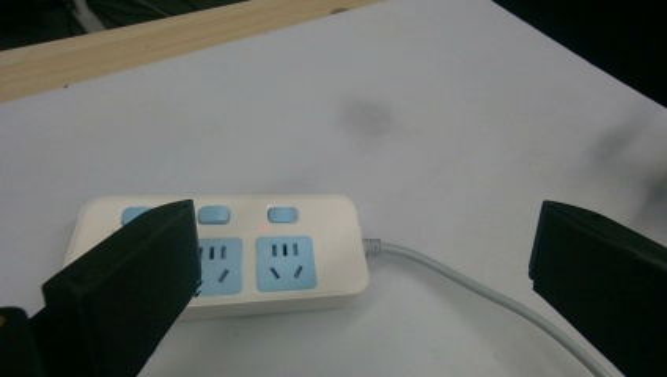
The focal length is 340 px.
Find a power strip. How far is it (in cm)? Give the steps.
Position in the image: (280, 247)
Endpoints: (215, 197), (216, 317)
Size in the image = √((216 - 215)² + (317 - 197)²) = 120 px
Physical size ≈ 7.2 cm
Distance = focal length · physical size / size in the image = 340 · 7.2 / 120 = 20.4 cm
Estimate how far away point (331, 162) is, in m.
0.294
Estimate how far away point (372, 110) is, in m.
0.342
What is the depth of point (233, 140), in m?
0.287
